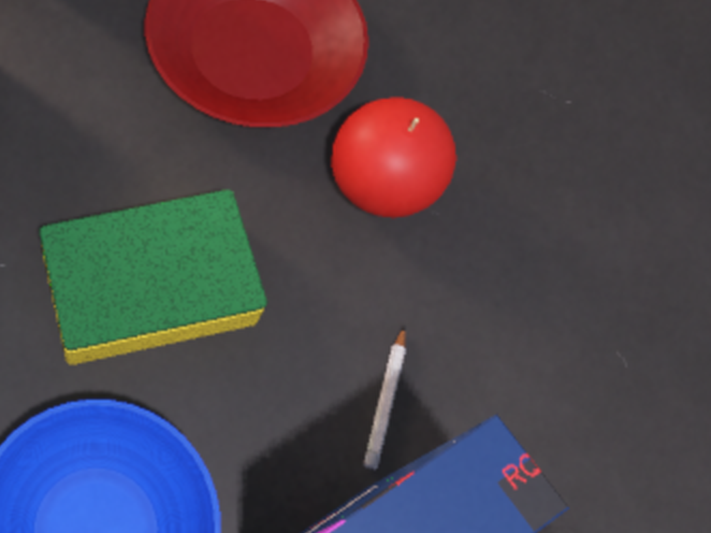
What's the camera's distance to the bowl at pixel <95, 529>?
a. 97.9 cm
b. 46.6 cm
b
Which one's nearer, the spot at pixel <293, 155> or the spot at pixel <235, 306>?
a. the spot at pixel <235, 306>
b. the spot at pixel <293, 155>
a
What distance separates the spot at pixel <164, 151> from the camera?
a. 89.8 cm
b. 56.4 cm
b
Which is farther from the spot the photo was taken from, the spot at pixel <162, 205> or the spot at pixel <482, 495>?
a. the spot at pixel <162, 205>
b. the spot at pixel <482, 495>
a
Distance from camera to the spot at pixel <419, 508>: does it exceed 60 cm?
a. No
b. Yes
a
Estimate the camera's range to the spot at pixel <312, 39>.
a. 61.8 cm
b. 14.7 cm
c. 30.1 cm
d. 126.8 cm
a
